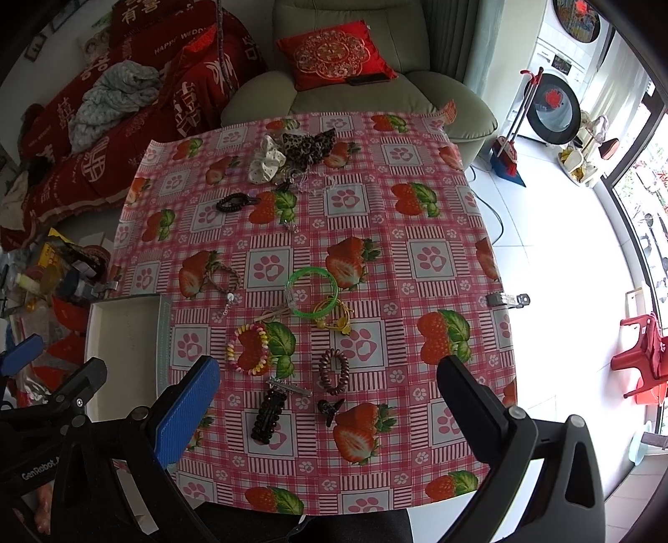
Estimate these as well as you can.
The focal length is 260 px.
Q1. Give me the range from the camera to pixel (199, 438). Measure in mm.
A1. 299 mm

Q2. Which is closer: pixel (384, 357), pixel (514, 327)?
A2. pixel (384, 357)

Q3. Tell me how far into the scene pixel (402, 382) sits, measured from the camera. Measure in mm.
A3. 317 mm

Q4. From the camera, how far is pixel (401, 303) in mm?
A4. 356 mm

Q5. Tell me how far into the scene pixel (141, 301) sits, measured from the camera. Measure in mm.
A5. 360 mm

Q6. Compute the depth of pixel (359, 238) in camera coordinates. Measure in mm.
A6. 399 mm

Q7. need distance pixel (384, 357) to pixel (141, 301)
Measure in mm.
A7. 406 mm

Q8. Q: distance between pixel (199, 438) and pixel (514, 327) in mm?
A8. 1142 mm

